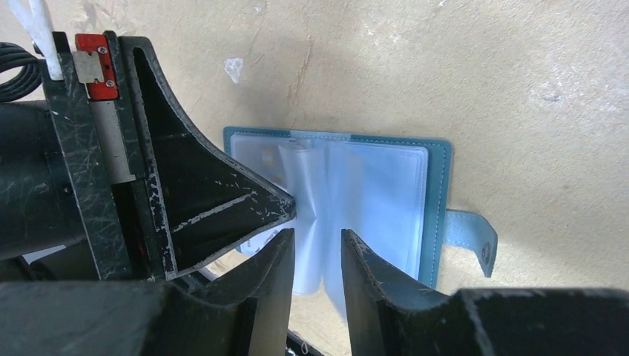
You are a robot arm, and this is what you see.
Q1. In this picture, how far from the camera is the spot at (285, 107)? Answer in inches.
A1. 8in.

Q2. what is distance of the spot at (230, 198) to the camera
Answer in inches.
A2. 6in.

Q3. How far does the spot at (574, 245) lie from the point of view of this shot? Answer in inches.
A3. 6in.

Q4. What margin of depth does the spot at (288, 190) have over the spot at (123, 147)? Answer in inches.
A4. 4in.

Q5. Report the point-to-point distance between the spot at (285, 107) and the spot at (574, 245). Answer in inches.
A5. 7in.

